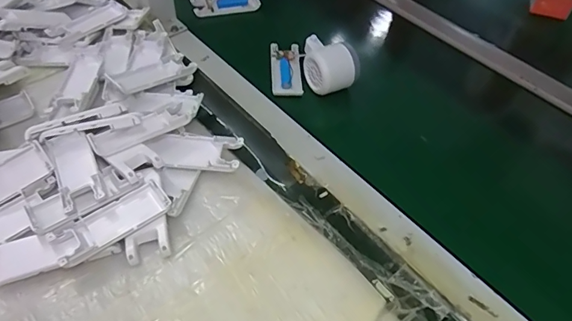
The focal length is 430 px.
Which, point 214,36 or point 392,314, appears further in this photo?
point 214,36

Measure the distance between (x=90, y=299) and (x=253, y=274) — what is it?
0.14 m

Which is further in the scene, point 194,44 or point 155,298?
point 194,44

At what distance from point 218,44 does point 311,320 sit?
49.2cm

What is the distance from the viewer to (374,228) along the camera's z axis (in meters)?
0.44

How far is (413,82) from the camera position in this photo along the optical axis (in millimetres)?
789

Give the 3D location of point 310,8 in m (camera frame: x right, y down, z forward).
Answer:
(0.056, -0.350, 0.995)

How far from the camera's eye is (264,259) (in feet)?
1.29

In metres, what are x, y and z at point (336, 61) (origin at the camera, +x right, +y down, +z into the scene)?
(0.062, -0.121, 0.531)

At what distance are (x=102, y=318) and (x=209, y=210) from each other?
0.13 m

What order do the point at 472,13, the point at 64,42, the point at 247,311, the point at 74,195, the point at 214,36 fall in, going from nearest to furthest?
the point at 247,311
the point at 74,195
the point at 64,42
the point at 214,36
the point at 472,13

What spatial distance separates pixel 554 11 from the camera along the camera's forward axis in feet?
2.37

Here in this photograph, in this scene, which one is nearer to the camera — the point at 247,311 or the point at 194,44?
the point at 247,311

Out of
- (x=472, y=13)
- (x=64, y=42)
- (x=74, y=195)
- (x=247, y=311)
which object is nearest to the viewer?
(x=247, y=311)

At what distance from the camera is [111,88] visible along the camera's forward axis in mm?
528

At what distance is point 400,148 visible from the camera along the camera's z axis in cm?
85.1

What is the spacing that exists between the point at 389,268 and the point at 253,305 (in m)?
0.13

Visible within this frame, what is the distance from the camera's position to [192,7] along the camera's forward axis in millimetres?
681

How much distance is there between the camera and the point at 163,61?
553 mm

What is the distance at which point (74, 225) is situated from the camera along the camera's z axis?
0.40m

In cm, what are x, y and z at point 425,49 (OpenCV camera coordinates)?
(24.3, -19.3, 75.5)

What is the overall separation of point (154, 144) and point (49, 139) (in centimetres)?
10.5

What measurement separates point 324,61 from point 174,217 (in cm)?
26.3
